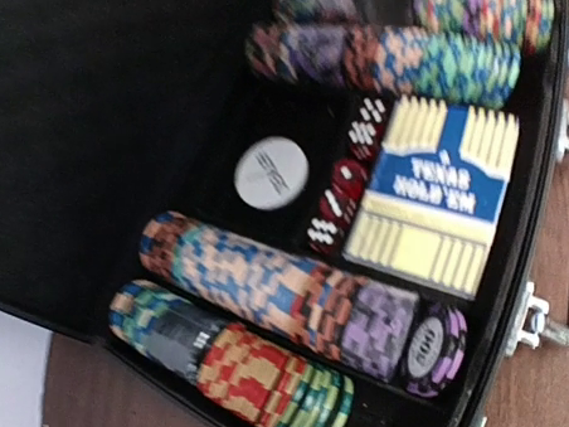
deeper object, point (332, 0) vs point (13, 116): point (332, 0)
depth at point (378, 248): 19.3 cm
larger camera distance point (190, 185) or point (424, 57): point (190, 185)
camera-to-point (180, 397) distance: 19.6 cm
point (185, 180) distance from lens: 25.2 cm
